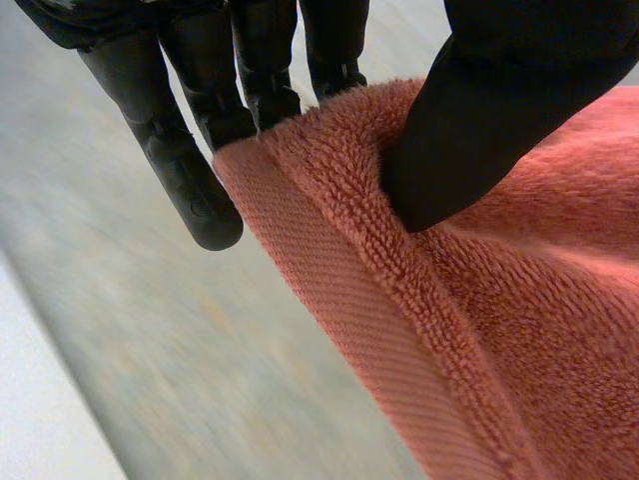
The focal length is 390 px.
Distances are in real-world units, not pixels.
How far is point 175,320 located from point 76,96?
487mm

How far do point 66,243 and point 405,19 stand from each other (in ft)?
2.313

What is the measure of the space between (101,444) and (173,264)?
0.265 metres

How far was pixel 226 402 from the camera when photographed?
542 millimetres

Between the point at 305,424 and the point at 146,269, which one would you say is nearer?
the point at 305,424

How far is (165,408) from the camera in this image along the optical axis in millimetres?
549

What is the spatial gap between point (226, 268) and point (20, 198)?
41.1 cm

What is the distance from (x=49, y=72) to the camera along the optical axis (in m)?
0.761

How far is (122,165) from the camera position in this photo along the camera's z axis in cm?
67.7

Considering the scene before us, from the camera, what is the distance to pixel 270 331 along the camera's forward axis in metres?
0.564

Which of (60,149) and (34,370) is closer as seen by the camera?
(34,370)

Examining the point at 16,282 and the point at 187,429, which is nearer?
the point at 187,429

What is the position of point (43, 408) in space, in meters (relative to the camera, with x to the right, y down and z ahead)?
(-0.372, 0.222, 0.521)

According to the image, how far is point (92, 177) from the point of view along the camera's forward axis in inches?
26.72

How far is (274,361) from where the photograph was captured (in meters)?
0.551

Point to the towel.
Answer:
(479,330)

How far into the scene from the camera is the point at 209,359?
1.845 feet

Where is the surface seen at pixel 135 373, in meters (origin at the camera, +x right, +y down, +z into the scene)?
(-0.270, 0.190, 0.568)
